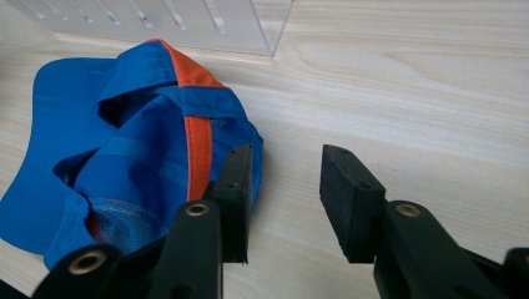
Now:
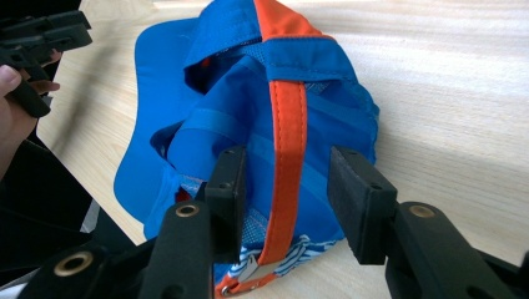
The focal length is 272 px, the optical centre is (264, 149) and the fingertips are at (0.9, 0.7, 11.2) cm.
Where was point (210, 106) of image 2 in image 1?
[127, 135]
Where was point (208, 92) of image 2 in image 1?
[125, 124]
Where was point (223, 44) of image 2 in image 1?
[141, 84]
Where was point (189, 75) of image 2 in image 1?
[102, 107]
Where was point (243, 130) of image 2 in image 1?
[157, 157]
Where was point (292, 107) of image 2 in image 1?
[201, 136]
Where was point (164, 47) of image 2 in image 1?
[75, 81]
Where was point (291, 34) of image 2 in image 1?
[200, 84]
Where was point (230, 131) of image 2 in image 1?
[145, 157]
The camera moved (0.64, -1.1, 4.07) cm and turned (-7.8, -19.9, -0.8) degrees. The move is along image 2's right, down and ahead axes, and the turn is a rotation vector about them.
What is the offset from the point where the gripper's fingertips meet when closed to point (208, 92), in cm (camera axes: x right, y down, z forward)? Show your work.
Match in image 1: (125, 124)
Lens distortion: small, but there's too little parallax to triangulate reliably
Depth by eye ≈ 16.7 cm
Right of the camera = (x - centre x) · depth / focal length = (208 - 264) · 16.7 / 272 = -3.4 cm
Down from the camera = (y - centre y) · depth / focal length = (92 - 149) · 16.7 / 272 = -3.5 cm
Offset = (right, down, depth) - fingertips = (-3.4, -3.5, 16.7) - (0.9, 0.7, 11.2) = (-4.3, -4.2, 5.5) cm
If I closed now, would that point be between the fingertips? no
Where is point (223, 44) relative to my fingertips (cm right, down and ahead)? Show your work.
Match in image 1: (141, 84)
Lens distortion: small, but there's too little parallax to triangulate reliably
Depth by eye ≈ 16.3 cm
Right of the camera = (x - centre x) · depth / focal length = (223 - 264) · 16.3 / 272 = -2.5 cm
Down from the camera = (y - centre y) · depth / focal length = (44 - 149) · 16.3 / 272 = -6.3 cm
Offset = (right, down, depth) - fingertips = (-2.5, -6.3, 16.3) - (0.9, 0.7, 11.2) = (-3.4, -7.0, 5.1) cm
If I closed now, would that point be between the fingertips? no
